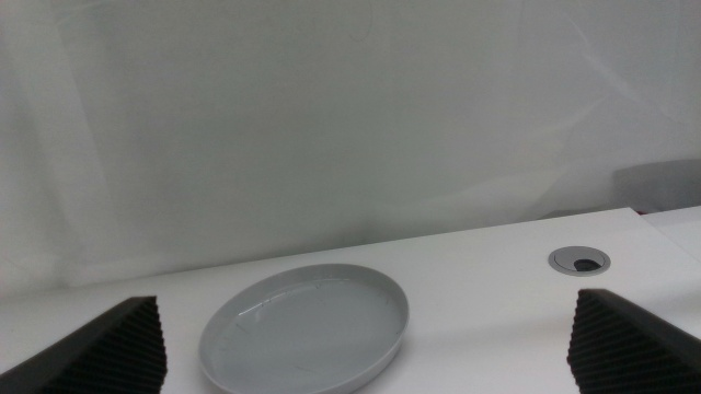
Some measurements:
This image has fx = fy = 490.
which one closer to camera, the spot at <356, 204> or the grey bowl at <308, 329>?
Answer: the grey bowl at <308, 329>
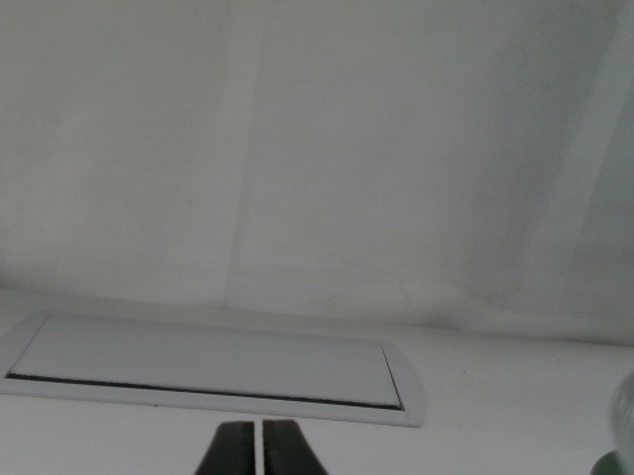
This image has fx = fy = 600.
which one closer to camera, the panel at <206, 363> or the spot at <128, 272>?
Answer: the panel at <206, 363>
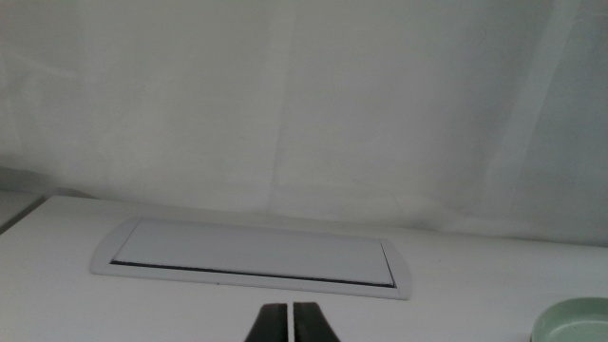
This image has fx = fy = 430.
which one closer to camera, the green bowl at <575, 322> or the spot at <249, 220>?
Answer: the green bowl at <575, 322>
